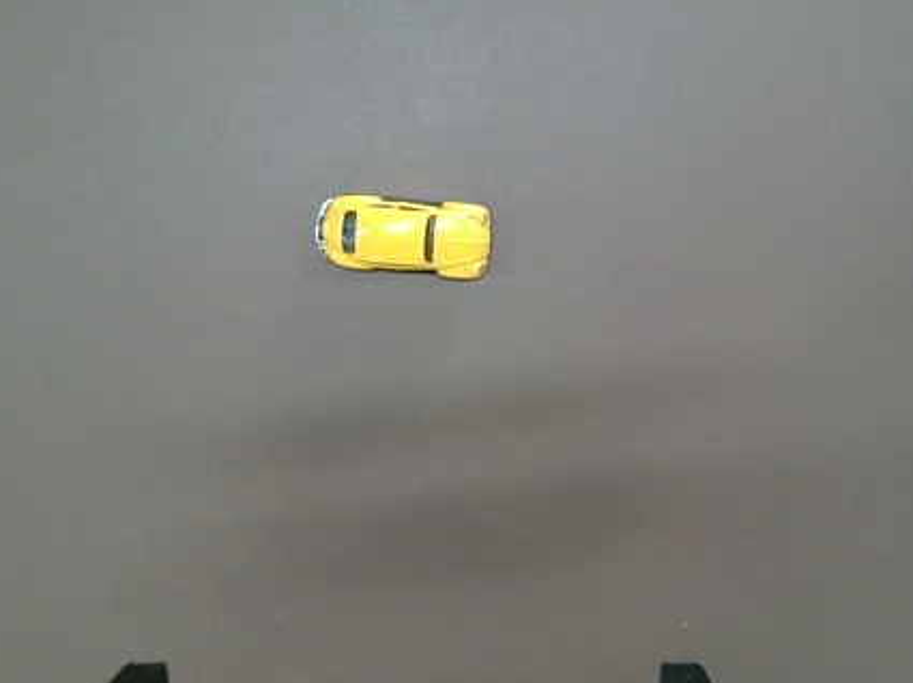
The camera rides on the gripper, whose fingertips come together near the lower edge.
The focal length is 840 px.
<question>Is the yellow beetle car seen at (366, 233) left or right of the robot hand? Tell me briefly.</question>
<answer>Left, that's it.</answer>
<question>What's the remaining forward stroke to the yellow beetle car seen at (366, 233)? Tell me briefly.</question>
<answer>That'd be 35.3 centimetres.</answer>
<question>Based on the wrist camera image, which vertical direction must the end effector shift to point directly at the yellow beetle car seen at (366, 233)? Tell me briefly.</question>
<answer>Up, in its own frame.</answer>
